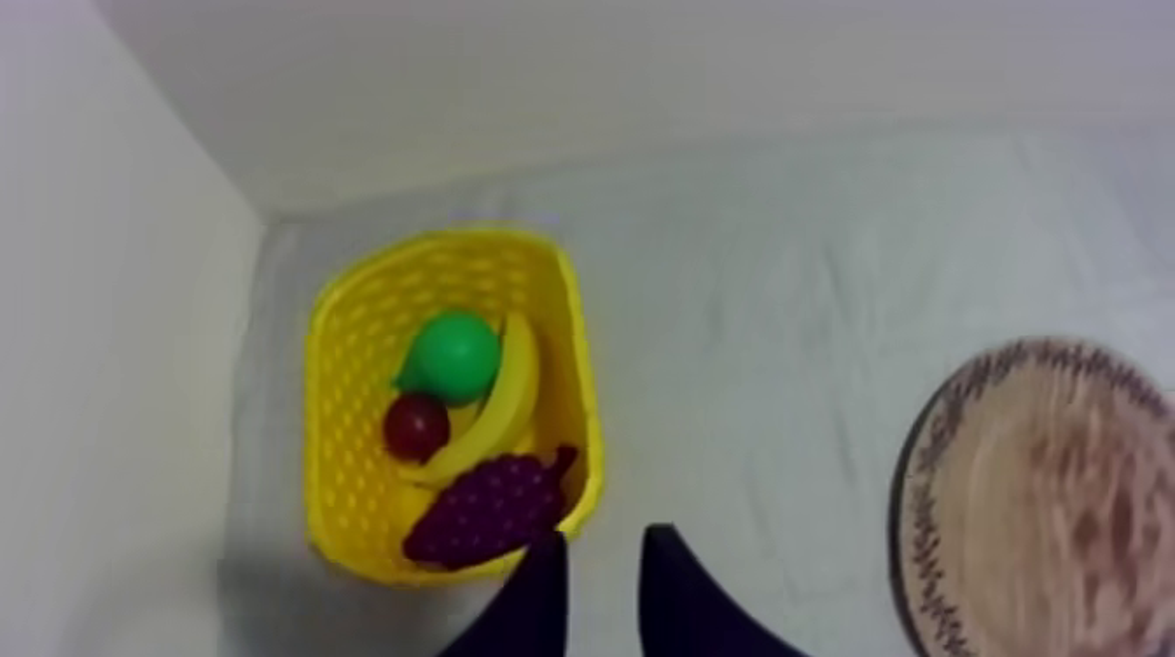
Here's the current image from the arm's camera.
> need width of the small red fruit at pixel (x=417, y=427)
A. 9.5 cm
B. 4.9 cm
B
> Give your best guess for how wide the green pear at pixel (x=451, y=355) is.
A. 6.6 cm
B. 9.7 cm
A
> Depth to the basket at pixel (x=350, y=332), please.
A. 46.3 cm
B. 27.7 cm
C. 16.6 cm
A
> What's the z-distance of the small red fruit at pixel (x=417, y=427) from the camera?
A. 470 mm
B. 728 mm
A
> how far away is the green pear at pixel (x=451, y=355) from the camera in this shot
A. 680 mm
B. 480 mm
B
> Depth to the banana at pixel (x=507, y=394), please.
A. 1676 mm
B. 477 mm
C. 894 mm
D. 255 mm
B
